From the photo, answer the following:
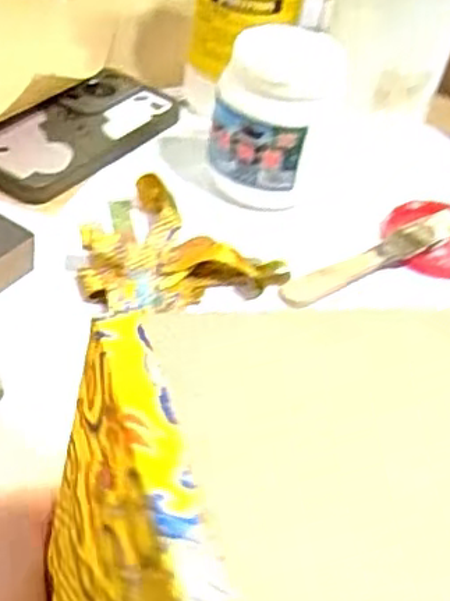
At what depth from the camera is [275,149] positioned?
1.610 ft

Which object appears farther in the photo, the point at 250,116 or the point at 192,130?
the point at 192,130

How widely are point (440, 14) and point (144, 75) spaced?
0.776 ft

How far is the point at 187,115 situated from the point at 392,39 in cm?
15.9

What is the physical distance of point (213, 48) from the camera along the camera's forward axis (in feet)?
1.848

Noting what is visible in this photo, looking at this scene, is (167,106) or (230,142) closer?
(230,142)

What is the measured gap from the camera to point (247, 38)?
0.491 meters

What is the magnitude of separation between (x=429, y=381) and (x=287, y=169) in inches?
12.87

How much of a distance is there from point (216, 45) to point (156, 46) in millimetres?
88

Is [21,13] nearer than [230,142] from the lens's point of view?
No

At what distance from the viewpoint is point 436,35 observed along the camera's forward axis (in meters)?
0.533

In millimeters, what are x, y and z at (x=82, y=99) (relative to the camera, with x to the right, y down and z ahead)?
(-102, -142, 574)

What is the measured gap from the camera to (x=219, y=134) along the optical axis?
1.662 ft

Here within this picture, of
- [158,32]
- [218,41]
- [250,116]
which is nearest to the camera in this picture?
[250,116]

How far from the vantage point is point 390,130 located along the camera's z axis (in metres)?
0.560

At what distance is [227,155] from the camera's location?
507 mm

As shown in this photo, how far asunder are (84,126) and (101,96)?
0.123 feet

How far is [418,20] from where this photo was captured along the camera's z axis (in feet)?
1.699

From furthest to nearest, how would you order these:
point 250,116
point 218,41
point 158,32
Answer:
1. point 158,32
2. point 218,41
3. point 250,116

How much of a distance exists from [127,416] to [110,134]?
457 millimetres

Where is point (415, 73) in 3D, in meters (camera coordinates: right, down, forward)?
(0.123, -0.147, 0.544)

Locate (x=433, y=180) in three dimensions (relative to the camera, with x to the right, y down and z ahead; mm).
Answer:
(150, -86, 599)

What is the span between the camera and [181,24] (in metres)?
0.619
